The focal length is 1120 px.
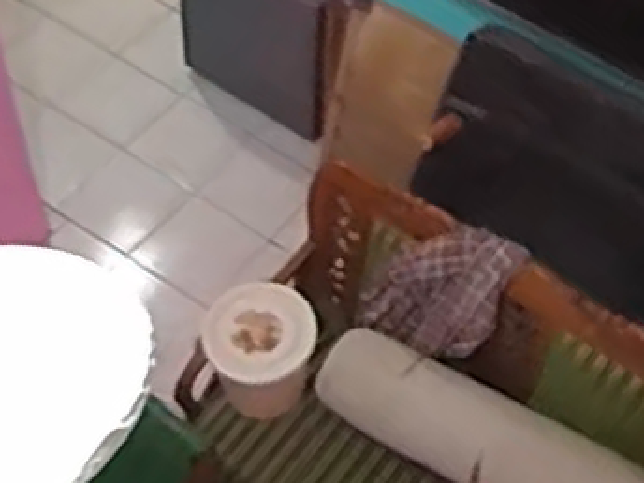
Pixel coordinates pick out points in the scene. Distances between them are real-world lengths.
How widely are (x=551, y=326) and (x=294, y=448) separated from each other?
0.70 metres

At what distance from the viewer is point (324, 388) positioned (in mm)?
2891

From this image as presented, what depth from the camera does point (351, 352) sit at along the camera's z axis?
9.546ft

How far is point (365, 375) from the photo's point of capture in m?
2.86

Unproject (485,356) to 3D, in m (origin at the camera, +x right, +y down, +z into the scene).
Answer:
(0.400, 0.280, 2.729)

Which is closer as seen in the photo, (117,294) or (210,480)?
(117,294)

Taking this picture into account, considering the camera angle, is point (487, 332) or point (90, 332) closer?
point (90, 332)

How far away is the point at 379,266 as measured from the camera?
283.6 centimetres

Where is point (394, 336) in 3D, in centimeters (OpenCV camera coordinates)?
(18.7, 23.9, 287.9)

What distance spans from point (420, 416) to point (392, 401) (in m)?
0.08

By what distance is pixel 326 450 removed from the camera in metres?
2.81

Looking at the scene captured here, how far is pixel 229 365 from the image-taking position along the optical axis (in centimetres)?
275.9

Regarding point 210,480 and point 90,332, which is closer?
point 90,332

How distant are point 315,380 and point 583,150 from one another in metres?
0.89

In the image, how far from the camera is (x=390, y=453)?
281.3cm

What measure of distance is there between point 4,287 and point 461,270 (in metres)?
2.16

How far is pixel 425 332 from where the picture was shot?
278.7 cm

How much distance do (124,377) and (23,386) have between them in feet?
0.18

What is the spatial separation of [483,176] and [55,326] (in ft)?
7.96

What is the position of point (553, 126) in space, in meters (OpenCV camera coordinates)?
(0.580, -0.288, 2.763)

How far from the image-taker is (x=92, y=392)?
54.9 cm
